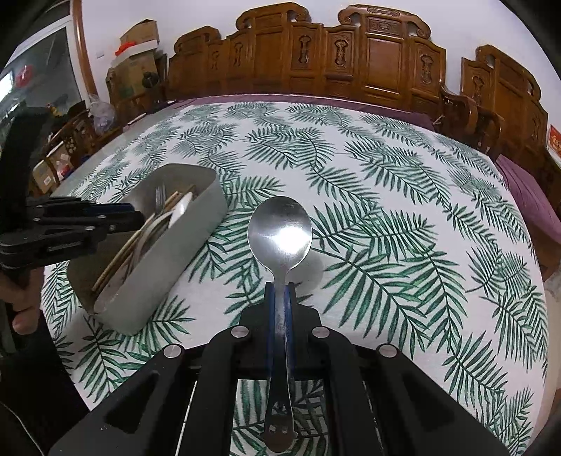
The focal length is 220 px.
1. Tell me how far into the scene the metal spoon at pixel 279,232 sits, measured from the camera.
14.4 centimeters
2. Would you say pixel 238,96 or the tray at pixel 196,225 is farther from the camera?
pixel 238,96
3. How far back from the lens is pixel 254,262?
21.7 centimeters
